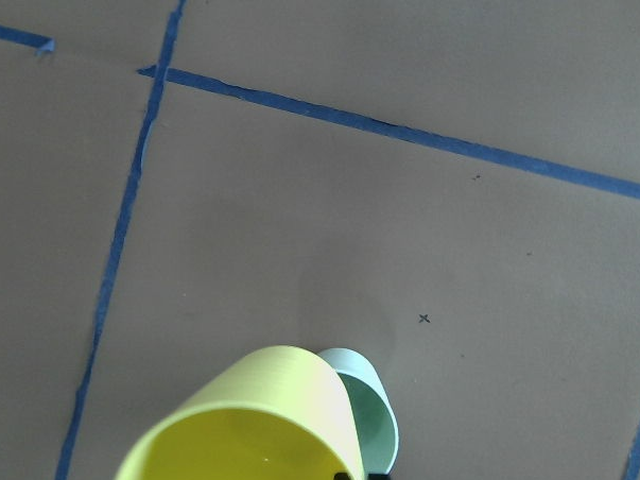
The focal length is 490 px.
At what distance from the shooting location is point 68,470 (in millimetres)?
388

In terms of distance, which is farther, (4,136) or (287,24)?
(4,136)

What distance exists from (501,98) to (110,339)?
1.110 ft

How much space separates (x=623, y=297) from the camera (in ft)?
1.111

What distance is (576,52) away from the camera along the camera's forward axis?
1.093 ft

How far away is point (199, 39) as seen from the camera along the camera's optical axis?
0.359m

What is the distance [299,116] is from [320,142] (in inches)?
0.95

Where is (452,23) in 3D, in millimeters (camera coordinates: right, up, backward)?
(92, 150, -340)

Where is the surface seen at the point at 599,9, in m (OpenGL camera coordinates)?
(0.188, 0.156, -0.330)

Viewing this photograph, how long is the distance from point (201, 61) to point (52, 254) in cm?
18.8

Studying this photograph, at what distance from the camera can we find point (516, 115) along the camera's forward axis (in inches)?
13.36

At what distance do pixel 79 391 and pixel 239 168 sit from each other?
0.216 meters

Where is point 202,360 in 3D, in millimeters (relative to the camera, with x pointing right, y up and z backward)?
(-89, -91, -371)

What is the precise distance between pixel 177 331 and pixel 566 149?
0.308 metres

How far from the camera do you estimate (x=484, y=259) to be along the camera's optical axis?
34.7 cm

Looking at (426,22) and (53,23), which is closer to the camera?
(426,22)

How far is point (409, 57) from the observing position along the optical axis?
1.130 feet

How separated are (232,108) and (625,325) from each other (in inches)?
12.42

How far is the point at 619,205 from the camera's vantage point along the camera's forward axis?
1.101 feet

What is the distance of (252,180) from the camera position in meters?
0.360

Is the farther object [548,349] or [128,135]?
[128,135]
